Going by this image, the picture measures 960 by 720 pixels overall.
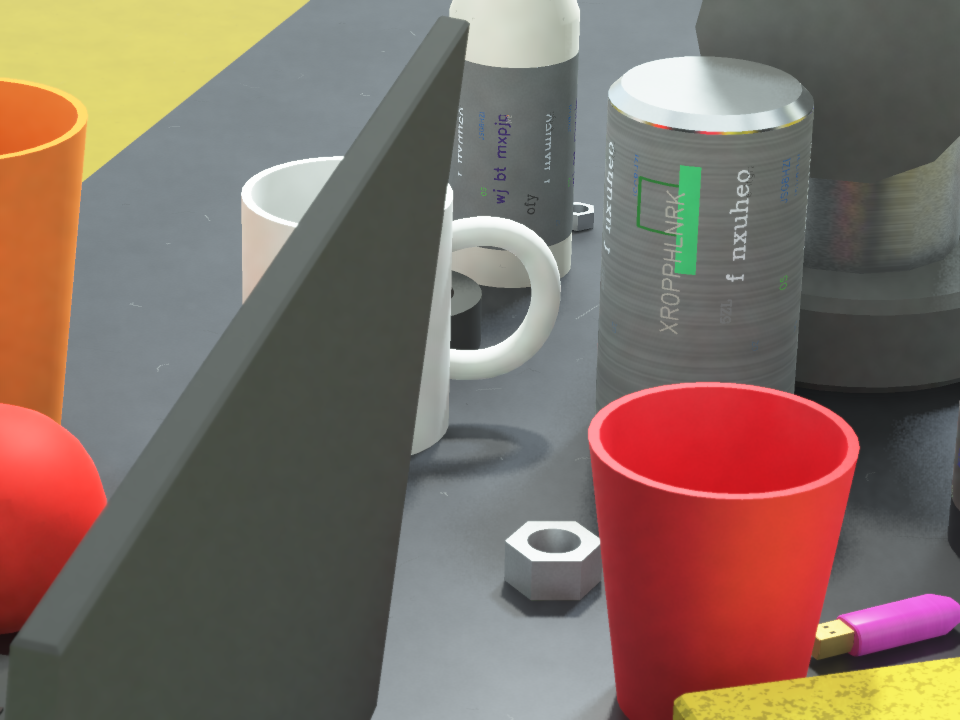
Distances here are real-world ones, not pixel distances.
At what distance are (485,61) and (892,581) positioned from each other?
0.275 metres

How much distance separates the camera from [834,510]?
82.1 centimetres

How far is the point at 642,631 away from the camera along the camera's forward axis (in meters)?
0.834

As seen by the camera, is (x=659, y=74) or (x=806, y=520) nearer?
(x=806, y=520)

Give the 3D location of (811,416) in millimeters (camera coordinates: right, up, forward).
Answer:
(93, -16, 855)

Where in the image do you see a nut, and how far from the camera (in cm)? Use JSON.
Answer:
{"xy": [553, 561], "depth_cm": 91.3}

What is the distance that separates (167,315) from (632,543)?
33.3 cm

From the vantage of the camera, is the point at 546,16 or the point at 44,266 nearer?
the point at 44,266

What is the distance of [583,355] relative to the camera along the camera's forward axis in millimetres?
1085

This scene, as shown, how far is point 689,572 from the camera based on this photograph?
2.674 feet

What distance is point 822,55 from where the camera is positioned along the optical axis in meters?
1.023

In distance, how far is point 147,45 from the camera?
361.7cm

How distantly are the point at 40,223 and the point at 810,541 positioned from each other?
28.4 centimetres

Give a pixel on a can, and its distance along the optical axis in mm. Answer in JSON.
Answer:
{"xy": [702, 226], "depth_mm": 966}

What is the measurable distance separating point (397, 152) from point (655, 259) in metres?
0.297

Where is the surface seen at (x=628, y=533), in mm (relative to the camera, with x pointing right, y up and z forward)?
(40, -47, 821)

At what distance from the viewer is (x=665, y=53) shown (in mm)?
1398

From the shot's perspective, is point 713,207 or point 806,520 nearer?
point 806,520

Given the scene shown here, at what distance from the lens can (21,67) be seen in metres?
3.533
